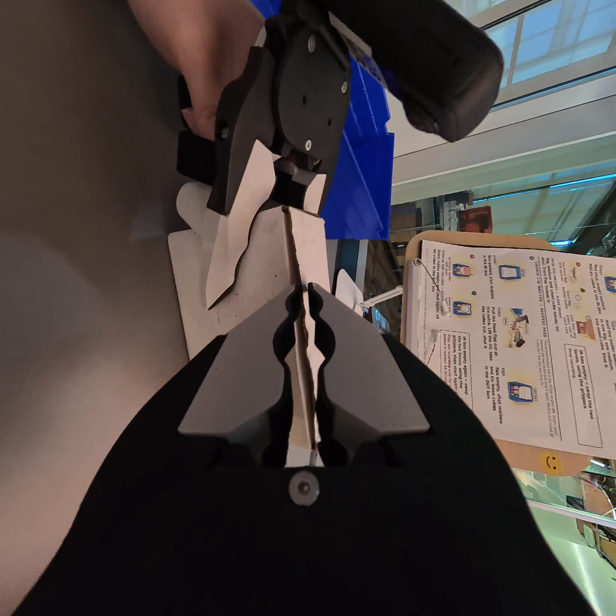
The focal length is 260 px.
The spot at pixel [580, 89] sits 233.8 centimetres from the camera.
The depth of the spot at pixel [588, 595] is 266.0 centimetres.
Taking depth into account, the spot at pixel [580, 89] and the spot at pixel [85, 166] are 388.9 centimetres apart.
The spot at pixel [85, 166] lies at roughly 15.1 centimetres from the camera.
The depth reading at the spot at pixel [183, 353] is 20.3 centimetres.
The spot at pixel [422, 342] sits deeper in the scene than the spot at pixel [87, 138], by 22.8 centimetres.
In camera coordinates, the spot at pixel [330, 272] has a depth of 45.9 centimetres.
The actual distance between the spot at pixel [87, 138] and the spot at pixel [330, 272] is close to 35.3 centimetres.
